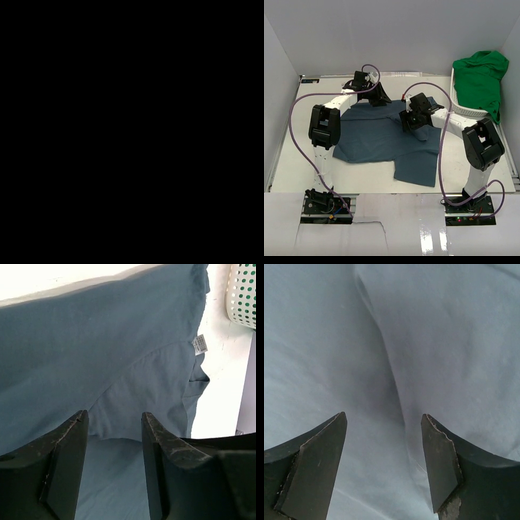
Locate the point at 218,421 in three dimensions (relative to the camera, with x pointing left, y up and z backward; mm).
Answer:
(-222, -73, -575)

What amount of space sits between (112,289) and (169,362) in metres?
0.14

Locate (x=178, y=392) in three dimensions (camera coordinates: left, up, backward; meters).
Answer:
(-0.077, -0.001, -0.358)

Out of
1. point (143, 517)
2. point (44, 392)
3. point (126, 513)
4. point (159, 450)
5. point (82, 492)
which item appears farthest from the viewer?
point (143, 517)

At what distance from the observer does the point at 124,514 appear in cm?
34.8

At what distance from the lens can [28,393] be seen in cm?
17.8

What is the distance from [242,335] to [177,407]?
0.949 feet

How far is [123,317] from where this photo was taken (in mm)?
234

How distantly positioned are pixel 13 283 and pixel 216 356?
39.1cm

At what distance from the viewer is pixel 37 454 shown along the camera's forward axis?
7.9cm

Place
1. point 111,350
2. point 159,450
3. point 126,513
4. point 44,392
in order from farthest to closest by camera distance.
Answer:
1. point 126,513
2. point 111,350
3. point 44,392
4. point 159,450

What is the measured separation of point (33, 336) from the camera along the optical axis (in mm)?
170

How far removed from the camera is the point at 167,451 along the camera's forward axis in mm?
83

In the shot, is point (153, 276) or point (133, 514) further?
point (133, 514)

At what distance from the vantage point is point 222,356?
1.544 ft

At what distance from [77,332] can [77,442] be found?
117mm

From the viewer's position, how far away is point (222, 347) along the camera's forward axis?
0.46 metres

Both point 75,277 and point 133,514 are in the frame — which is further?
point 133,514

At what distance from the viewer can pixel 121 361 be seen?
250 mm

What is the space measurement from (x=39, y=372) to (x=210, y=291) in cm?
30.2

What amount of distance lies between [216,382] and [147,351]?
0.876ft

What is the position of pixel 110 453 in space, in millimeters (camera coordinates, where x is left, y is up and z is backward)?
(21, -74, -280)
